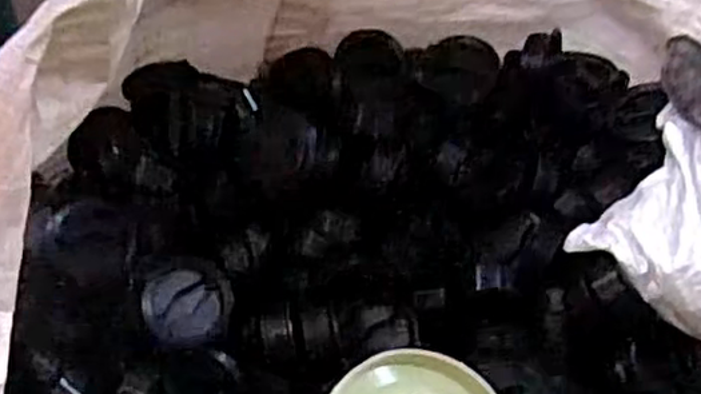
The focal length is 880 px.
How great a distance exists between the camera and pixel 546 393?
0.68 m

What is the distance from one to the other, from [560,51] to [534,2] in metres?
0.07

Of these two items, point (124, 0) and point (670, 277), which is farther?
point (670, 277)

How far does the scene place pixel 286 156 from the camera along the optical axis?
2.334 ft

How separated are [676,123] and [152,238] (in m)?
0.41

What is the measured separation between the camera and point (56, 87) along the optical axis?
60.4cm

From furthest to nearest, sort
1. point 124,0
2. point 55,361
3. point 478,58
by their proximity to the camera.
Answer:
1. point 478,58
2. point 55,361
3. point 124,0

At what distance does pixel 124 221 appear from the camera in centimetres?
66.5

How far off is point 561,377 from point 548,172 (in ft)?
0.59

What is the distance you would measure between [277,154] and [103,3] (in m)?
0.21

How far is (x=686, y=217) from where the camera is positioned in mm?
651

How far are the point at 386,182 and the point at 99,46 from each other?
0.837 ft

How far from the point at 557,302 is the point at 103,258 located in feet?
1.17

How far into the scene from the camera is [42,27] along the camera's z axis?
1.740 ft

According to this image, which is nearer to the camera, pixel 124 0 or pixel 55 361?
pixel 124 0

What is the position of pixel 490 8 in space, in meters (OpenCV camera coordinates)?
(0.118, -0.160, 0.769)

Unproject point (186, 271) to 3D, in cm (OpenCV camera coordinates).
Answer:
(-12.7, 5.7, 67.1)

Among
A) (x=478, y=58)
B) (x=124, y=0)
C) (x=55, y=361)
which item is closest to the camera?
(x=124, y=0)

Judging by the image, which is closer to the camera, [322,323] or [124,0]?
[124,0]

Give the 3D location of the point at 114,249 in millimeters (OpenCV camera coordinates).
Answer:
(-180, 40, 660)

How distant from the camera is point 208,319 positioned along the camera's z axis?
0.67 m

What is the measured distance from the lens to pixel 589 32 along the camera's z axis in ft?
2.79

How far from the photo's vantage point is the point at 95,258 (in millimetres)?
657
